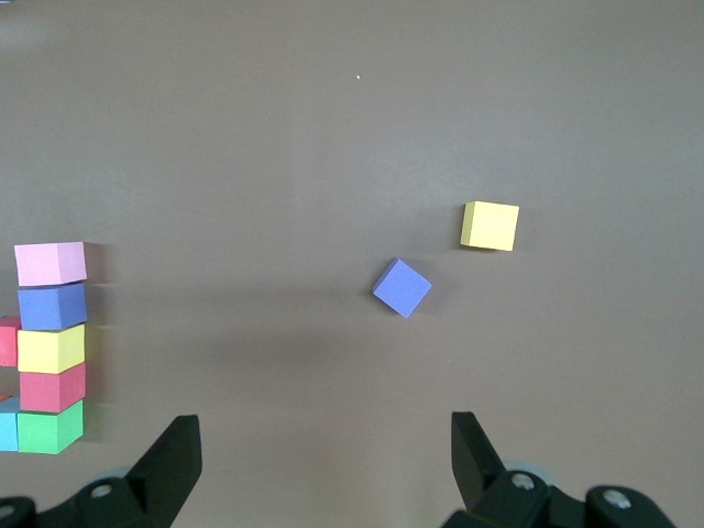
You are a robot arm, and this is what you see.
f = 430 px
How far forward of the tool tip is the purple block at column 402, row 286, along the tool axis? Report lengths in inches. 17.0
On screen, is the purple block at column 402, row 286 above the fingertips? Yes.
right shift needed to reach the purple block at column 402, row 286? Yes.
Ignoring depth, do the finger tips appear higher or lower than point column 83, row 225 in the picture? Lower.
